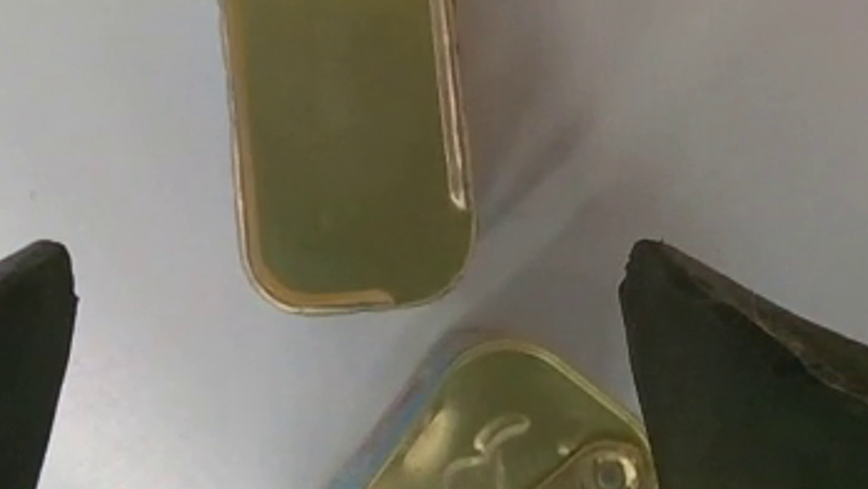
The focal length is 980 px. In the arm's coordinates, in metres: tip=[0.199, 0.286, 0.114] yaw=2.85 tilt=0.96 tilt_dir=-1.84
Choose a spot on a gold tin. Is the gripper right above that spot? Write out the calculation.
Gold tin: at (352, 168)
Where the gripper would land: (352, 251)
Offset right in the picture ≈ 0.000 m
Offset up in the picture ≈ 0.018 m
Picture right, in the arm's axes = (cos(yaw), sin(yaw)) = (cos(2.85), sin(2.85)) = (-0.958, 0.287)
Picture up, in the arm's axes = (-sin(yaw), cos(yaw)) = (-0.287, -0.958)
Move = offset right × picture right + offset up × picture up = 0.000 × (-0.958, 0.287) + 0.018 × (-0.287, -0.958) = (-0.005, -0.017) m
Target = tip + move = (0.199, 0.286) + (-0.005, -0.017) = (0.194, 0.269) m
Length of the move = √((-0.005)² + (-0.017)²) = 0.018 m
Lined up (within 0.02 m)? 0.018 < 0.02, so yes
